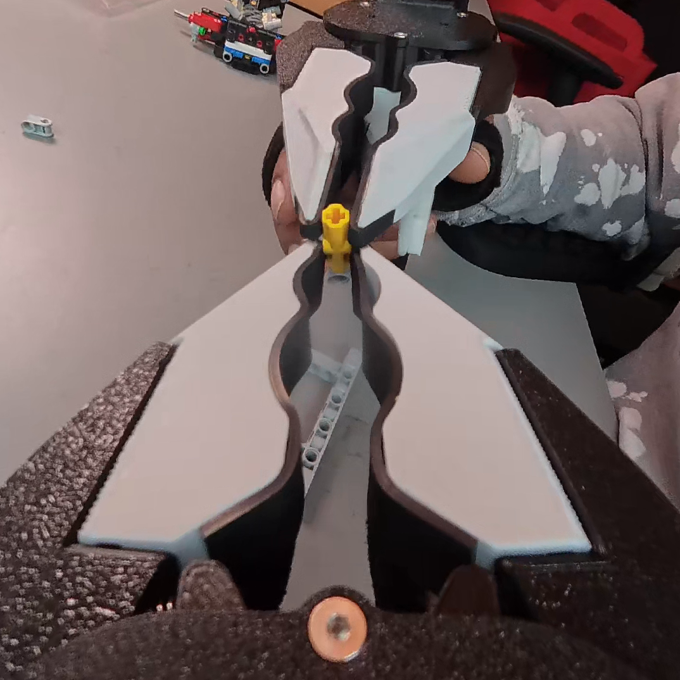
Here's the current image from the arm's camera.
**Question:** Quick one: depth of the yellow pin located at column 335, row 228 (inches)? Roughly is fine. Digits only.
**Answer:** 5

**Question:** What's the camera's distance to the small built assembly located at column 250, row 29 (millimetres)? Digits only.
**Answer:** 410

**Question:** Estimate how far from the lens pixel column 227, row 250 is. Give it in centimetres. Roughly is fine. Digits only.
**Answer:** 28

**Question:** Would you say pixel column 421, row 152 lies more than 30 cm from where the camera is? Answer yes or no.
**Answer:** no

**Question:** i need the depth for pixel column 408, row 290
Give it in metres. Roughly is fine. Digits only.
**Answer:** 0.11

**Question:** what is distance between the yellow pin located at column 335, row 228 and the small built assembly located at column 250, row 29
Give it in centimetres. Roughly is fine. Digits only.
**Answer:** 37

